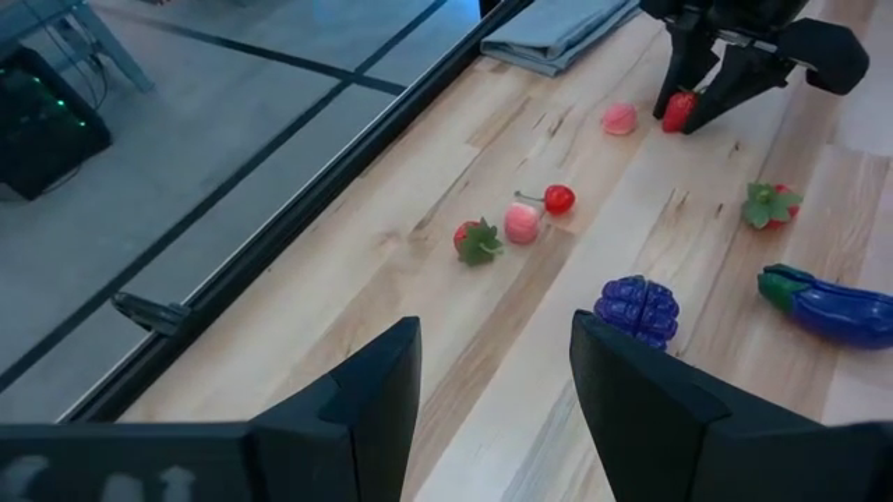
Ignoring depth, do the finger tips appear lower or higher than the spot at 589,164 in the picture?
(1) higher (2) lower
2
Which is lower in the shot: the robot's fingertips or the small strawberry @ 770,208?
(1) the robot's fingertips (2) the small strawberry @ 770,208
1
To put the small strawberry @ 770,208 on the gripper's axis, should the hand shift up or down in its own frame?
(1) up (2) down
2
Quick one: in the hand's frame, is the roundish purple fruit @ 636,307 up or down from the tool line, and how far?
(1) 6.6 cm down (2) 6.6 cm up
1
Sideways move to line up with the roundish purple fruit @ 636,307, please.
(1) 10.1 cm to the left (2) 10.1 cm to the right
2
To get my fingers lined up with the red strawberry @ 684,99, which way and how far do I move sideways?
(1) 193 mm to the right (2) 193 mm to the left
1
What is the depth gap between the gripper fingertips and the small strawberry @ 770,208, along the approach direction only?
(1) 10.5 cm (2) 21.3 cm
2
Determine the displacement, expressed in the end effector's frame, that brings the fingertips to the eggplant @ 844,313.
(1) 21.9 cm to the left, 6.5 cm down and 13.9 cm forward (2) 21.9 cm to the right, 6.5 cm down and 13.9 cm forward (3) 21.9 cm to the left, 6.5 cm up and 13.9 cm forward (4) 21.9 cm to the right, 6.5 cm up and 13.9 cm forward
2
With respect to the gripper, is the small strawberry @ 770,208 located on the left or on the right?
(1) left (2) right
2
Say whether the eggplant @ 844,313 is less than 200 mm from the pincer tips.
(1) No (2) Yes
1
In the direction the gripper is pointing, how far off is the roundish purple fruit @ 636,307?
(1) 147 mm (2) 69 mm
1
